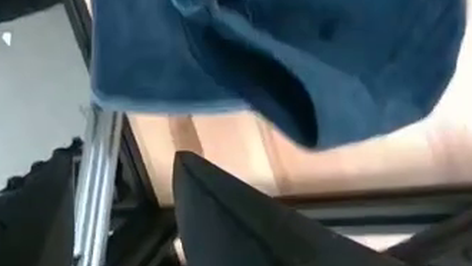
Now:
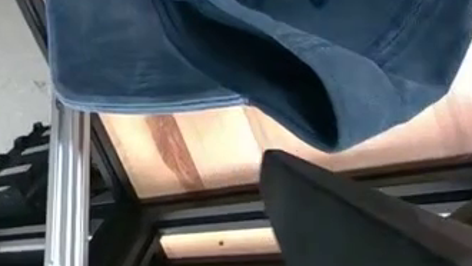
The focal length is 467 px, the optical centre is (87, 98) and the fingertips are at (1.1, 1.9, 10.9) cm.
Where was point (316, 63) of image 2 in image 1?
[306, 77]
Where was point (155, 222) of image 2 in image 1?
[170, 225]
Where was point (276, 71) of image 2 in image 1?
[274, 82]
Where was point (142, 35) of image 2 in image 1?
[169, 50]
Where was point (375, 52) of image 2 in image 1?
[371, 79]
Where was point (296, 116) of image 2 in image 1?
[287, 121]
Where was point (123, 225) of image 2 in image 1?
[141, 226]
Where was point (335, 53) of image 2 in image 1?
[324, 70]
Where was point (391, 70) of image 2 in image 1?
[381, 95]
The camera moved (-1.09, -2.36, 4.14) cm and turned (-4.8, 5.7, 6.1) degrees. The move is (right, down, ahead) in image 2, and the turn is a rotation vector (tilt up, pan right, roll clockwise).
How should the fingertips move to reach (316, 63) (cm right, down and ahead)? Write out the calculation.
In image 1: (306, 77)
Lens distortion: small
Corrected for the turn = (306, 77) rotated by (4.8, -5.7, -6.1) degrees = (248, 19)
Disparity in x = 248 - 316 = -68 px
Pixels from centre = 248 - 87 = 161 px
Depth = (focal length * move right - pixels from centre * move ahead) / disparity = (467 * (-1.09) - 161 * 4.14) / (-68) = (-509.03 - 666.54) / (-68) = -1175.57 / (-68) = 17.3 cm
Right of the camera = (x - centre x) * depth / focal length = (316 - 87) * 17.3 / 467 = 8.5 cm
Down from the camera = (y - centre y) * depth / focal length = (63 - 98) * 17.3 / 467 = -1.3 cm
From the fingertips = (right, down, depth) - fingertips = (8.5, -1.3, 17.3) - (1.1, 1.9, 10.9) = (7.4, -3.2, 6.4) cm
Would the fingertips close on that exact spot? no
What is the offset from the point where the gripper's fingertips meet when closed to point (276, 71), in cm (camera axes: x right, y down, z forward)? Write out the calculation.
In image 1: (274, 82)
Lens distortion: small
Corrected for the turn = (274, 82) rotated by (4.8, -5.7, -6.1) degrees = (219, 27)
Disparity in x = 219 - 276 = -57 px
Pixels from centre = 219 - 87 = 132 px
Depth = (focal length * move right - pixels from centre * move ahead) / disparity = (467 * (-1.09) - 132 * 4.14) / (-57) = (-509.03 - 546.48) / (-57) = -1055.51 / (-57) = 18.5 cm
Right of the camera = (x - centre x) * depth / focal length = (276 - 87) * 18.5 / 467 = 7.5 cm
Down from the camera = (y - centre y) * depth / focal length = (71 - 98) * 18.5 / 467 = -1.1 cm
From the fingertips = (right, down, depth) - fingertips = (7.5, -1.1, 18.5) - (1.1, 1.9, 10.9) = (6.4, -3.0, 7.6) cm
Would the fingertips close on that exact spot? no
